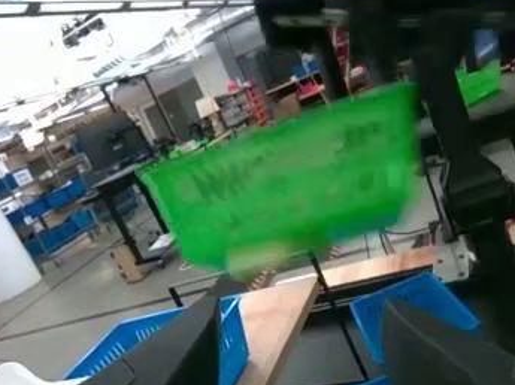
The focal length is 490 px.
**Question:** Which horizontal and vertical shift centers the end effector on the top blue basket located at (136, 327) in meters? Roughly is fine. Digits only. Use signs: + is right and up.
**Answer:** [-0.14, -0.21]

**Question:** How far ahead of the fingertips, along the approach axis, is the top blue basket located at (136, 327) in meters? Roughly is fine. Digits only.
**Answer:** 0.34

